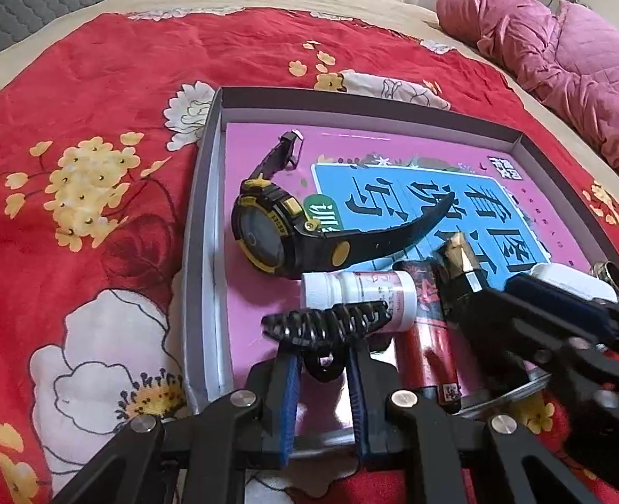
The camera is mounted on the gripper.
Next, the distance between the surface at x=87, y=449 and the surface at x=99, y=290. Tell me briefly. Estimated: 72 millimetres.
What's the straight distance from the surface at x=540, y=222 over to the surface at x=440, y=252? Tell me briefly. Best guess: 151 millimetres.
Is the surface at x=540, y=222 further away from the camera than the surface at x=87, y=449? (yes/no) Yes.
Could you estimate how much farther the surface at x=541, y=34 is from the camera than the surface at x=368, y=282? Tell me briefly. Roughly 470 millimetres farther from the camera.
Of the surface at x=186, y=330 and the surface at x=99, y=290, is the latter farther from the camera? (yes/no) Yes.
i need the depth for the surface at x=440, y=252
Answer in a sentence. It's 155 millimetres away.
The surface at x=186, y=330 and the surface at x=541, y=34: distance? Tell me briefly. About 1067 millimetres.
